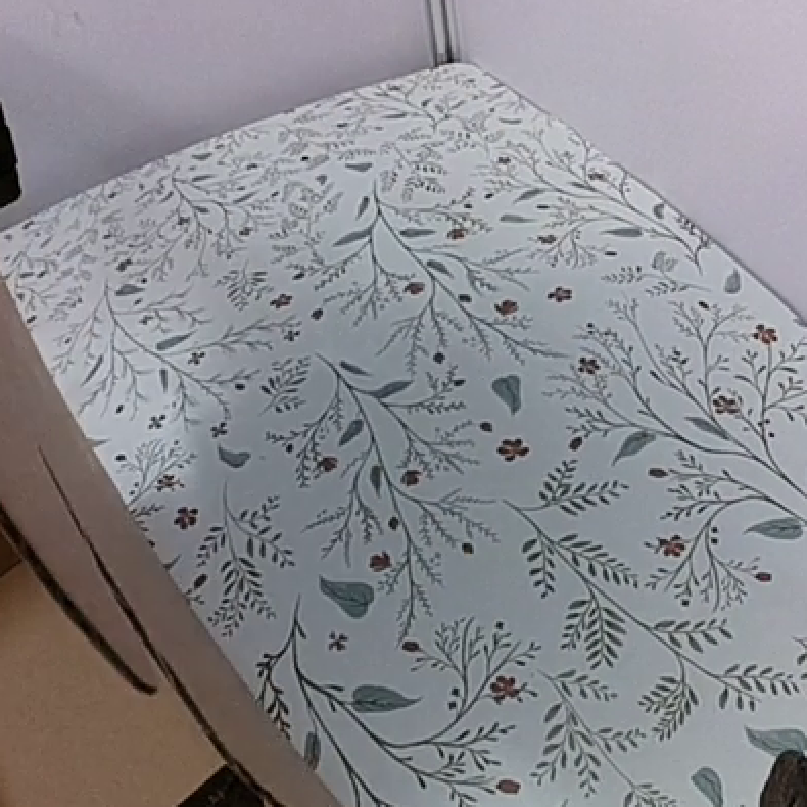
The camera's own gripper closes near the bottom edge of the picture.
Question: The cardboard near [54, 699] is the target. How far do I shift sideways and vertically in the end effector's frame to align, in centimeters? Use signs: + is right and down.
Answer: -24.0, +16.4

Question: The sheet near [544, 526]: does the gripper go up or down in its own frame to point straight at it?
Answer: down

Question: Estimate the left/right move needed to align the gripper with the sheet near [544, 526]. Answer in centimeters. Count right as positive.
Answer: +2.2

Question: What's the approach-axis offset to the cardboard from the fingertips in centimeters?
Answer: 15.5

